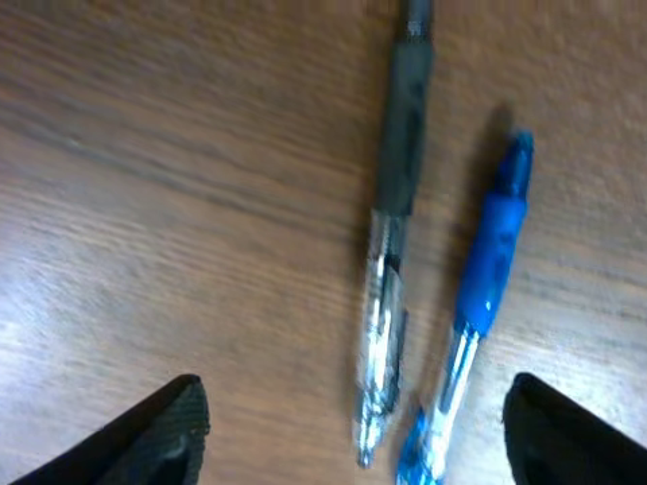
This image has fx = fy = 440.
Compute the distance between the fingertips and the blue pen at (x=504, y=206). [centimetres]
6.0
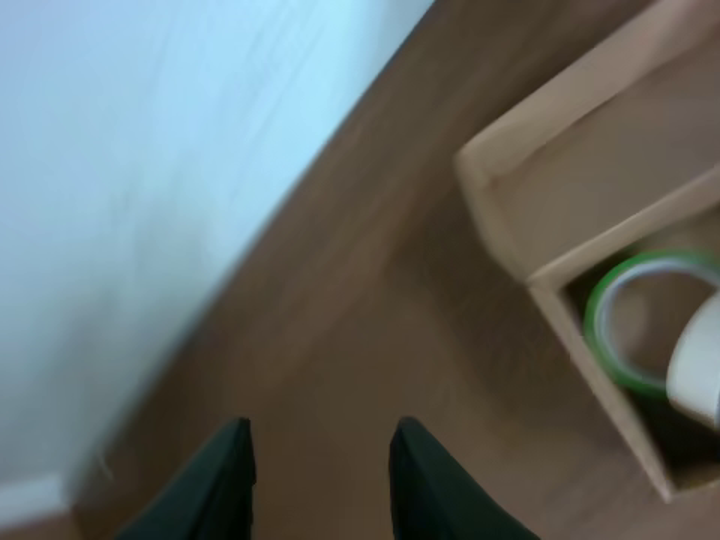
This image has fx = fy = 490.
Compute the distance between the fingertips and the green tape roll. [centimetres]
30.1
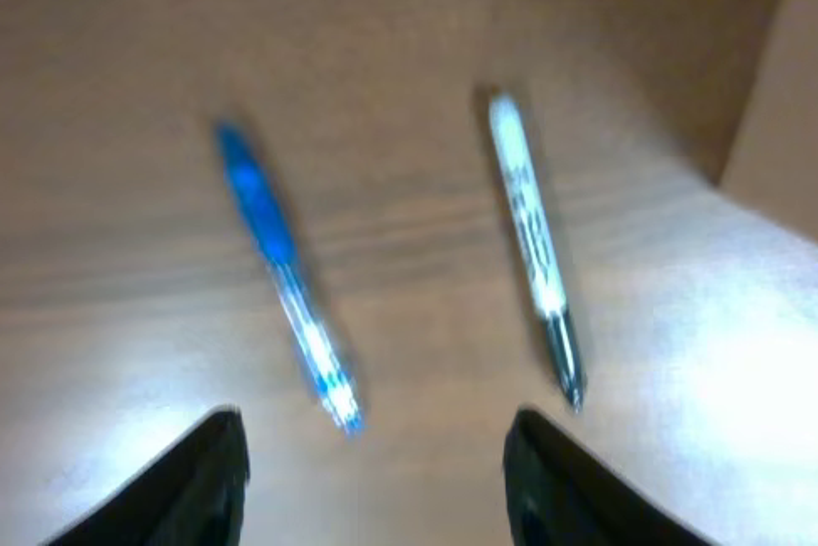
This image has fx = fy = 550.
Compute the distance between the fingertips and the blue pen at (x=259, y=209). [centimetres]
12.5
